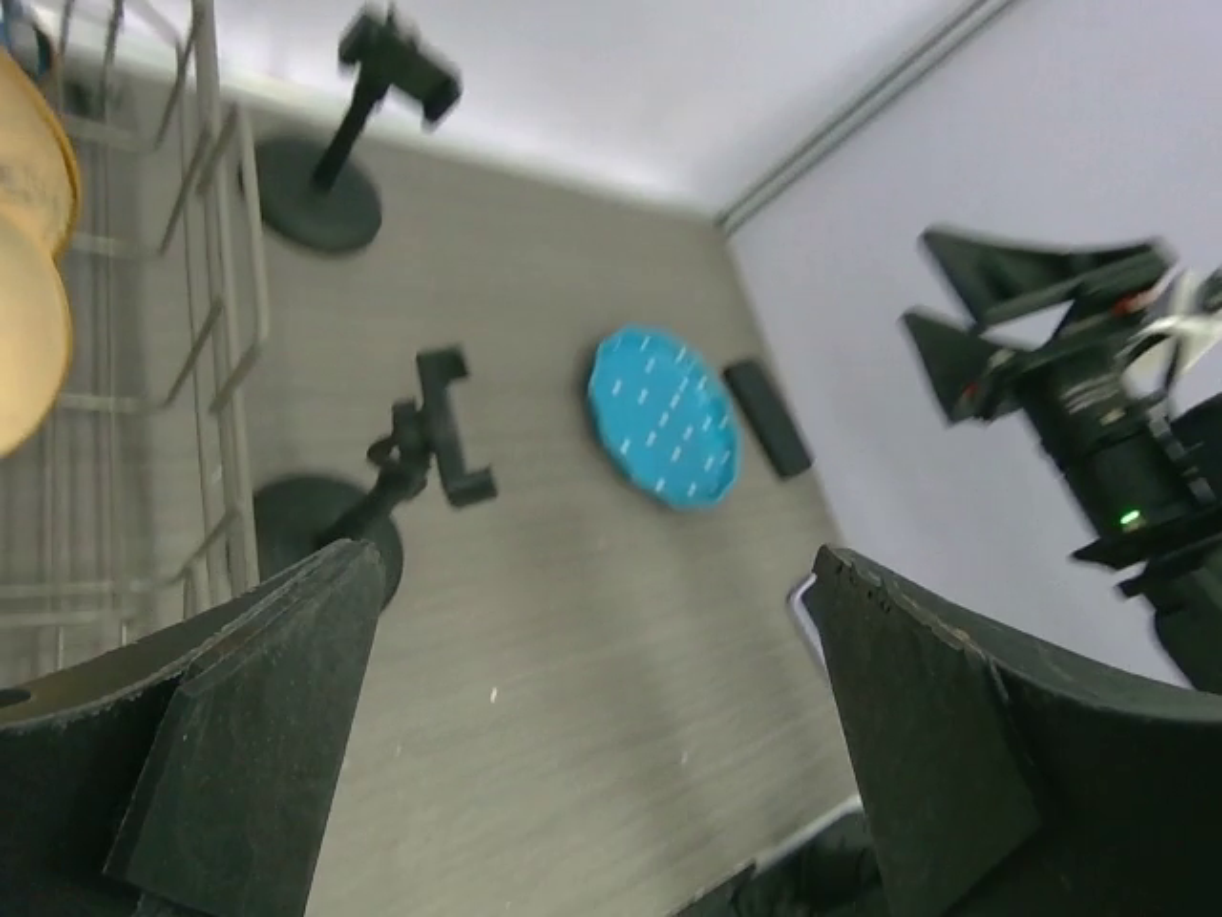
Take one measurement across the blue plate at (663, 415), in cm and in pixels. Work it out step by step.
True size ≈ 19.9 cm
Edges: (604, 340), (724, 495)
Size in the image = √((724 − 604)² + (495 − 340)²) = 196 px
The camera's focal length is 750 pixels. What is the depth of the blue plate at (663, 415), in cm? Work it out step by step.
Depth = focal length × true size ÷ size in the image = 750 × 19.9 ÷ 196 = 76.1 cm
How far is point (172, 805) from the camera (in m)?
0.077
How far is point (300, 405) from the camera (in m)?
0.532
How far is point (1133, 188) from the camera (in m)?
0.713
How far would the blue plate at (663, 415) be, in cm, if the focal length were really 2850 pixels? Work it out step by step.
Depth = focal length × true size ÷ size in the image = 2850 × 19.9 ÷ 196 = 289.4 cm
